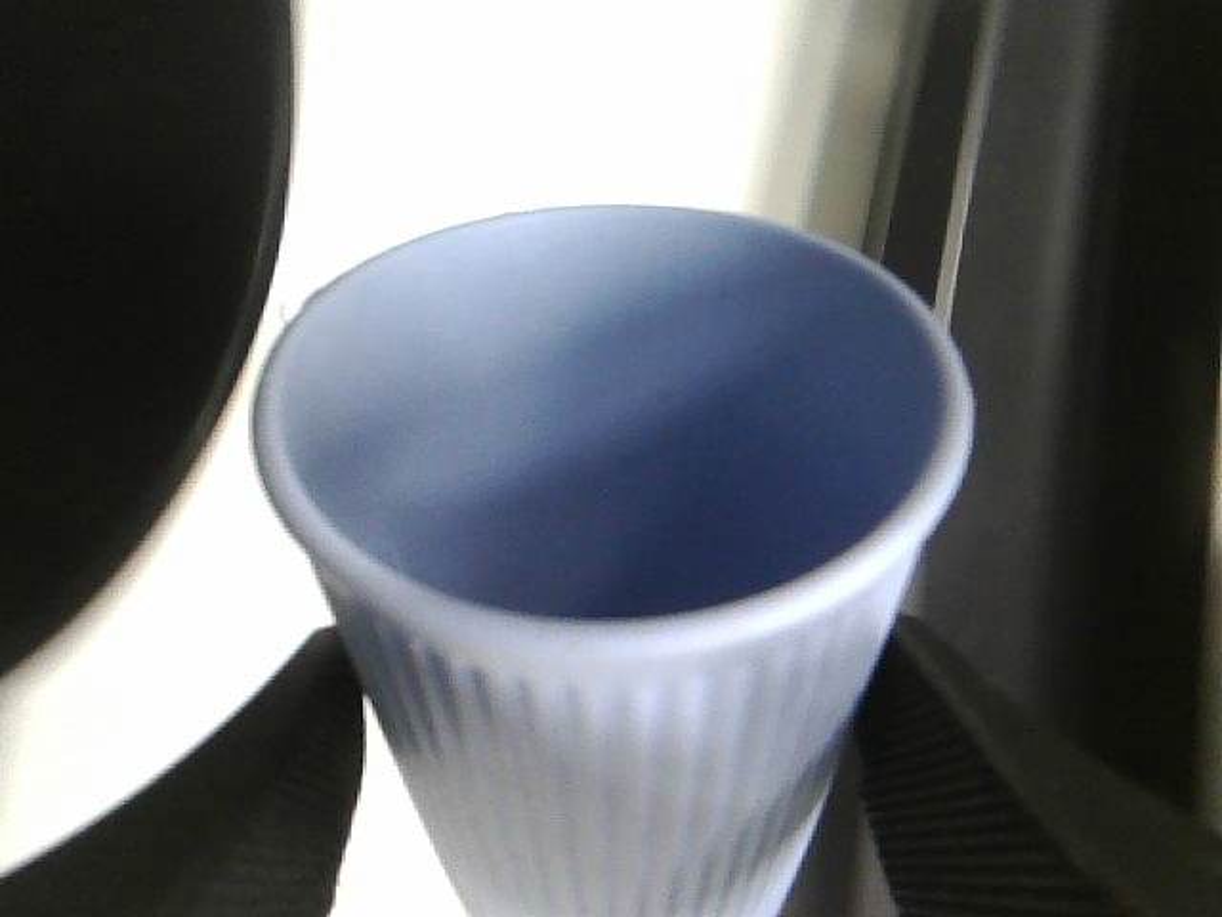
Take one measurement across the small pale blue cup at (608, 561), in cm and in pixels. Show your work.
Actual span ~ 6.4 cm
Edge pixels: (314, 561), (915, 561)
Span in the image = 915 - 314 = 601 px
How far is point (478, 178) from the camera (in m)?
0.42
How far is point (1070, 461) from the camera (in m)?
0.37
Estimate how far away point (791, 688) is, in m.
0.09
